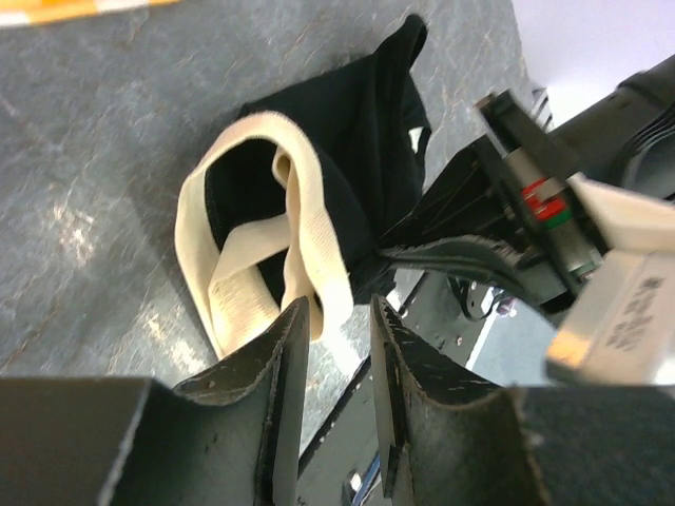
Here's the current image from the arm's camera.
To grab the black cloth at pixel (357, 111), do I steer left or right?

right

